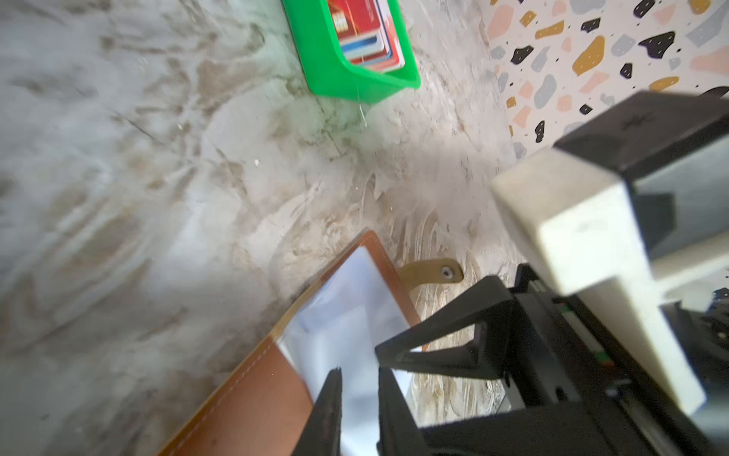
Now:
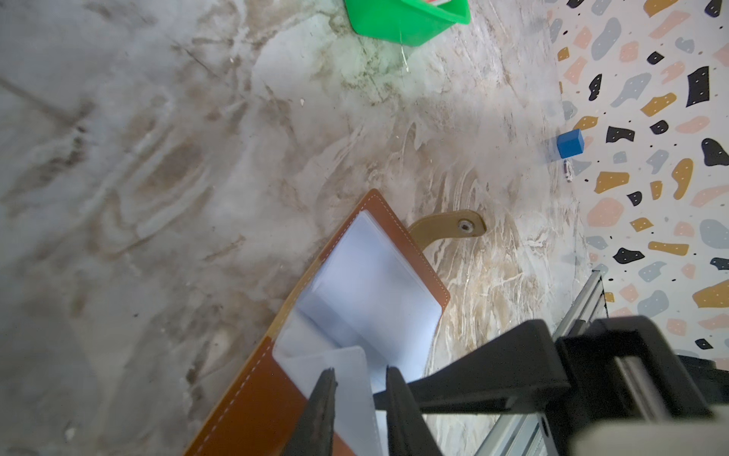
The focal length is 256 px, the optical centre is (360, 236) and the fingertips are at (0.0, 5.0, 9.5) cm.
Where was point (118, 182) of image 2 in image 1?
[34, 265]
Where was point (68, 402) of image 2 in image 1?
out of view
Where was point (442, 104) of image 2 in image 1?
[400, 154]
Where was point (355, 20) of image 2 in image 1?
[312, 82]
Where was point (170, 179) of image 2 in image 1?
[100, 255]
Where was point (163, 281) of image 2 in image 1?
[84, 370]
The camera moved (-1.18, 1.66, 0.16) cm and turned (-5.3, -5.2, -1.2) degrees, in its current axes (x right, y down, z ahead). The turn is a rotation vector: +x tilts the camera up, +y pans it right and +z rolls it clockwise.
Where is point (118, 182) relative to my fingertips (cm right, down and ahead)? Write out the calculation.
In image 1: (34, 265)
Lens distortion: small, but non-square pixels can throw off triangulation
Estimated depth ~ 9.2 cm
Right of the camera = (x - centre x) * depth / focal length = (118 - 360) * 9.2 / 256 = -8.7 cm
Down from the camera = (y - centre y) * depth / focal length = (182 - 236) * 9.2 / 256 = -1.9 cm
Offset = (right, down, depth) - fingertips = (-8.7, -1.9, 9.2) - (0.0, 5.0, 9.5) = (-8.7, -6.9, -0.3) cm
Would the fingertips close on that exact spot? no
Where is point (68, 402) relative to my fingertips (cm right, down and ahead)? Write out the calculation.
In image 1: out of view, so can't triangulate
Estimated depth ~ 8.0 cm
Right of the camera ~ -9.2 cm
Down from the camera ~ 4.8 cm
Offset = (right, down, depth) - fingertips = (-9.2, 4.8, 8.0) - (0.0, 5.0, 9.5) = (-9.2, -0.2, -1.5) cm
Would the fingertips close on that exact spot? no
